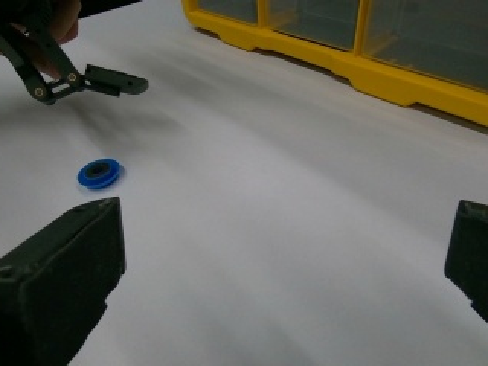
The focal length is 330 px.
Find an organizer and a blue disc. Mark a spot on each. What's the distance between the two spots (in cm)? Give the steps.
Organizer: pixel (461, 57), depth ≈ 23.8 cm
Blue disc: pixel (98, 176), depth ≈ 23.1 cm
Offset in the image plane ≈ 27.3 cm
Depth offset = 23.8 - 23.1 = 0.7 cm
Straight-line distance = √(offset in the image plane² + depth offset²) = √(27.3² + 0.7²) = 27.3 cm
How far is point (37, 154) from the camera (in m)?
0.27
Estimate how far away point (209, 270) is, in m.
0.18
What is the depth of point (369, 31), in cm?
27.8
